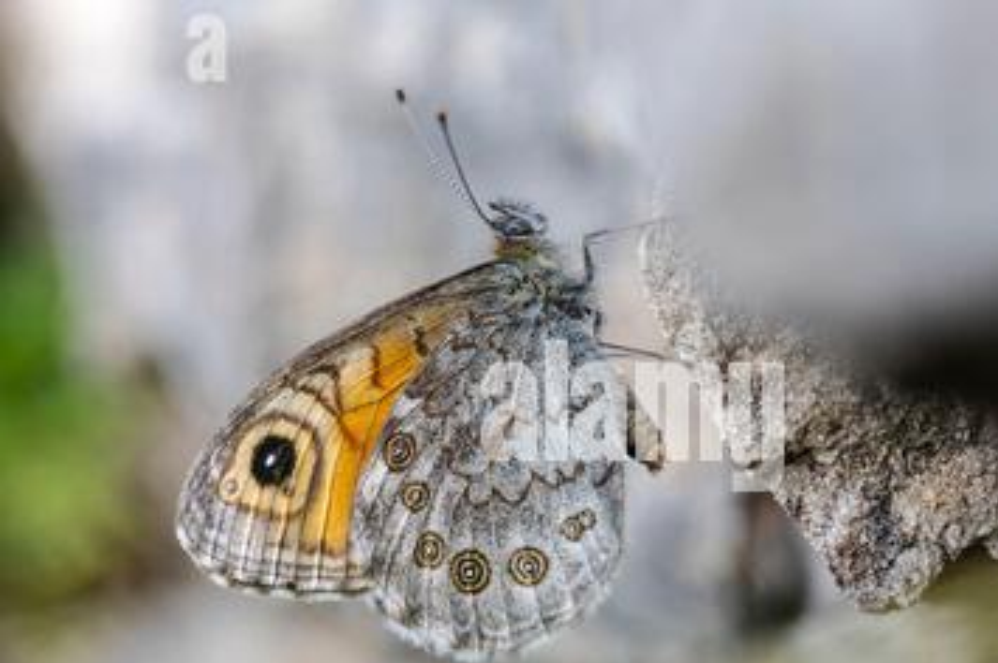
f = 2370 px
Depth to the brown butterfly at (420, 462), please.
I'd say 14.4cm.

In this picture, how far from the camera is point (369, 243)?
That's 18.3cm.

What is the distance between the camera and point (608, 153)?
I'd estimate 16.1cm.

